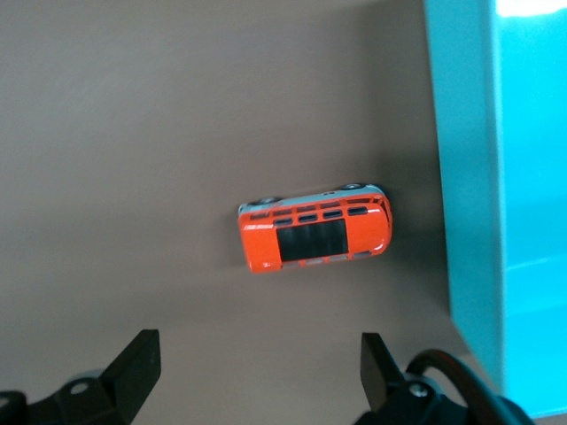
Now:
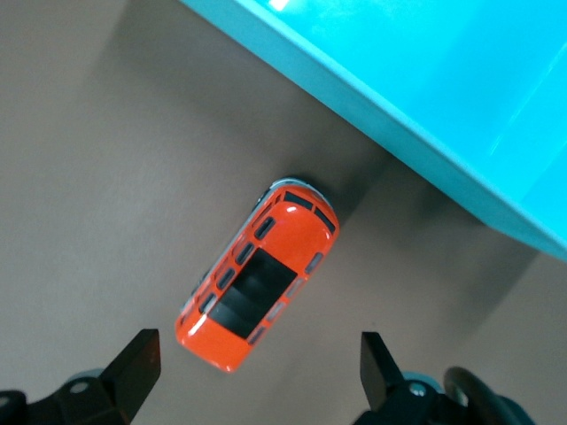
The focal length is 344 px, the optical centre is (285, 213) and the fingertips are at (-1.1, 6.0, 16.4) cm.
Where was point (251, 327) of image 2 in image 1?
[293, 257]
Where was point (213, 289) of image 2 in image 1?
[294, 218]
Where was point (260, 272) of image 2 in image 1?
[331, 232]
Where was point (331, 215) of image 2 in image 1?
[390, 235]
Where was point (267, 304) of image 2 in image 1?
[317, 253]
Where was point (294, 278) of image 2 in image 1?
[344, 253]
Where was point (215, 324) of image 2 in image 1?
[275, 237]
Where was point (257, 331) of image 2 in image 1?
[293, 263]
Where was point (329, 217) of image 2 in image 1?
[389, 235]
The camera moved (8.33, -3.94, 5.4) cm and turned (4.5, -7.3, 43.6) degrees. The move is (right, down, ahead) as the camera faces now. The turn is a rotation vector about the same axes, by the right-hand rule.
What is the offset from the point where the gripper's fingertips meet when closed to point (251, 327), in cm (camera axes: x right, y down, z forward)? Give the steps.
Same point in image 1: (293, 257)
Lens distortion: small
Without the rotation = (293, 257) rotated by (-4.5, 7.3, -43.6) degrees = (373, 249)
Parallax in x = 373 − 251 = 122 px
Pixels from centre = 373 − 285 = 88 px
Depth = (focal length × move right − pixels from centre × move ahead) / parallax = (344 × 8.33 − 88 × 5.4) / 122 = (2865.52 − 475.2) / 122 = 2390.32 / 122 = 19.6 cm
Right of the camera = (x − centre x) × depth / focal length = (251 − 285) × 19.6 / 344 = -1.9 cm
Down from the camera = (y − centre y) × depth / focal length = (327 − 213) × 19.6 / 344 = 6.5 cm
From the fingertips = (right, down, depth) − fingertips = (-1.9, 6.5, 19.6) − (-1.1, 6.0, 16.4) = (-0.8, 0.5, 3.2) cm
Between the fingers? no
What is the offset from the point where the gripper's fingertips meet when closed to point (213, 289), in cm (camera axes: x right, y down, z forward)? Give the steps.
Same point in image 1: (294, 218)
Lens distortion: small
Without the rotation = (294, 218) rotated by (-4.5, 7.3, -43.6) degrees = (345, 219)
Parallax in x = 345 − 213 = 132 px
Pixels from centre = 345 − 285 = 60 px
Depth = (focal length × move right − pixels from centre × move ahead) / parallax = (344 × 8.33 − 60 × 5.4) / 132 = (2865.52 − 324) / 132 = 2541.52 / 132 = 19.3 cm
Right of the camera = (x − centre x) × depth / focal length = (213 − 285) × 19.3 / 344 = -4.0 cm
Down from the camera = (y − centre y) × depth / focal length = (289 − 213) × 19.3 / 344 = 4.3 cm
From the fingertips = (right, down, depth) − fingertips = (-4.0, 4.3, 19.3) − (-1.1, 6.0, 16.4) = (-2.9, -1.7, 2.9) cm
Between the fingers? no
